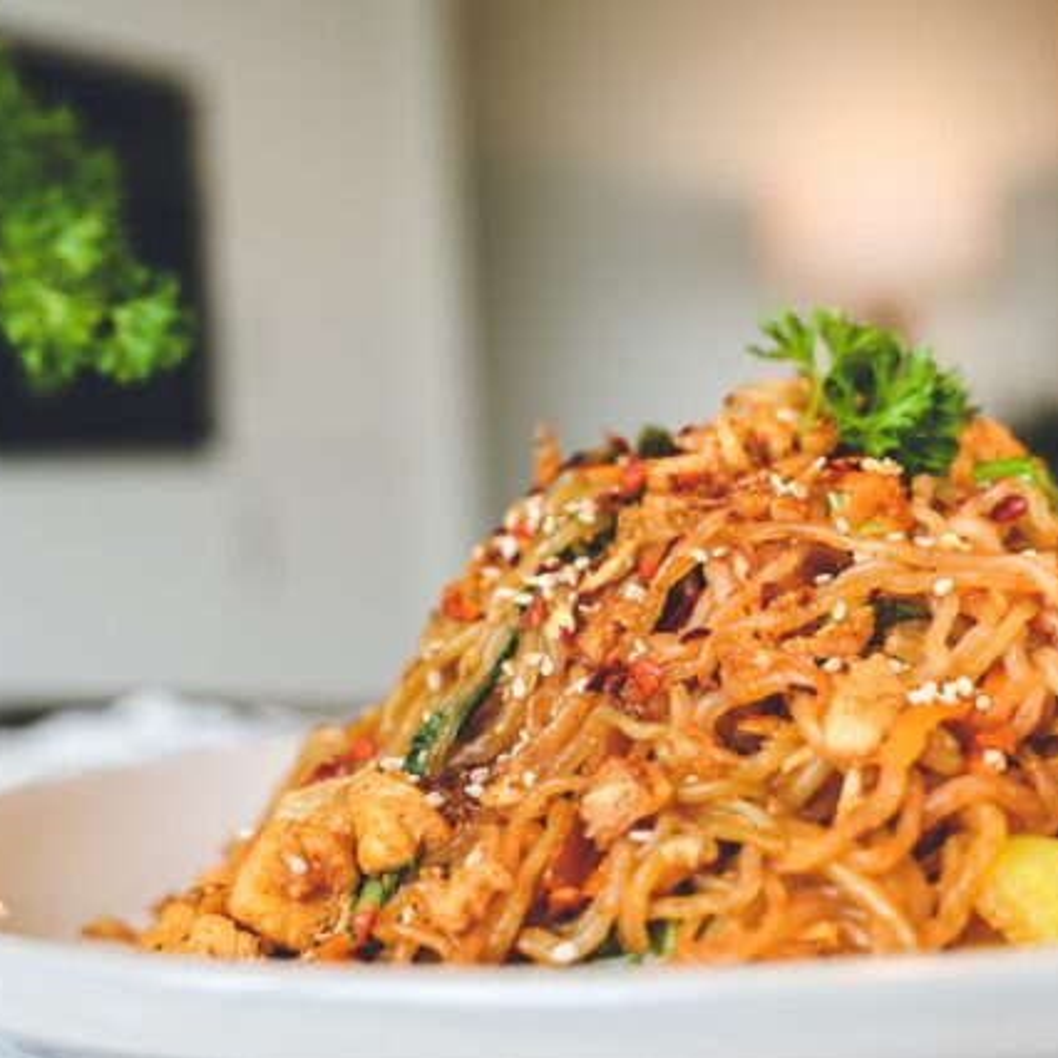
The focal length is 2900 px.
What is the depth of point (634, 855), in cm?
33.0
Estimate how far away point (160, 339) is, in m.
0.427
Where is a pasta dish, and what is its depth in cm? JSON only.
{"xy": [791, 721], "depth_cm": 34.0}
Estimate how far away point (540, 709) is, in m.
0.371
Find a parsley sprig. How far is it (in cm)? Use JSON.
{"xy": [872, 388], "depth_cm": 38.8}
